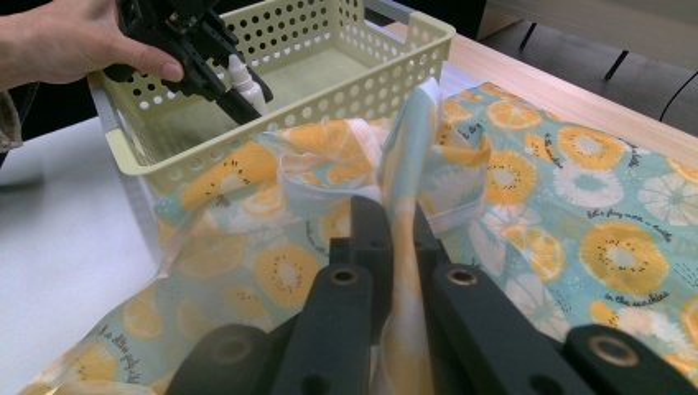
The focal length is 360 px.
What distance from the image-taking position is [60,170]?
366 millimetres

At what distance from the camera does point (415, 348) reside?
7.5 centimetres

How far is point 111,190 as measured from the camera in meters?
0.340

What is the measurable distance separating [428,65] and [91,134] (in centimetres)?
37.7

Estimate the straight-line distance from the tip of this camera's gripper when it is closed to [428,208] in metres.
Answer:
0.051

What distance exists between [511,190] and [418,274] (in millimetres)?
229

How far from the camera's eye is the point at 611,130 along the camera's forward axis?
0.359 m

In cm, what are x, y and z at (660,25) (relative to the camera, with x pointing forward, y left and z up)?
(109.8, -96.3, 52.9)

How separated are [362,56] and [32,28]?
1.028 feet

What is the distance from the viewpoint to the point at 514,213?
0.271 metres

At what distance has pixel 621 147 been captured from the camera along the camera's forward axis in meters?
0.279

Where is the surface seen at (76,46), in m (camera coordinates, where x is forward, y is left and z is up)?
(0.269, 0.206, 0.114)

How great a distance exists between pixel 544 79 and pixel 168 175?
0.420 meters

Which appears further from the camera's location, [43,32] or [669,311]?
[43,32]

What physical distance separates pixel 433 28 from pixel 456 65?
0.469 ft

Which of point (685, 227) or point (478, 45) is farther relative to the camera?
point (478, 45)

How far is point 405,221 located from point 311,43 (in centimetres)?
43.2

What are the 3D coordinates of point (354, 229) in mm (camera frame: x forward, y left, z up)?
(88, -2, -8)

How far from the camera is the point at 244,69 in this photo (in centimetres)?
32.4

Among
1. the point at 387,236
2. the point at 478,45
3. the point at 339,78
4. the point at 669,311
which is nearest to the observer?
the point at 387,236

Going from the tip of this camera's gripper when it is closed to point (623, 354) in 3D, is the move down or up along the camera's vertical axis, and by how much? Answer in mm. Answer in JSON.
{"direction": "down", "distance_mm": 17}

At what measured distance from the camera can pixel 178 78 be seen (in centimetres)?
28.5

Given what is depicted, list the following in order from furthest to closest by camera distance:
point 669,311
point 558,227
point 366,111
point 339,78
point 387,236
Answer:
point 339,78 > point 366,111 > point 558,227 > point 669,311 > point 387,236

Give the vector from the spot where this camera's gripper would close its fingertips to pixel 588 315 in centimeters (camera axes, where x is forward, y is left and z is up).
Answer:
(10.4, -13.8, -6.6)

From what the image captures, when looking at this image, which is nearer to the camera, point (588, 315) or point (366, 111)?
point (588, 315)

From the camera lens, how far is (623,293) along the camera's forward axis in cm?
22.2

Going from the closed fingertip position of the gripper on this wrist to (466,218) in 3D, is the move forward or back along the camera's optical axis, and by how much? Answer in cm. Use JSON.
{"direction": "forward", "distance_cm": 5.0}
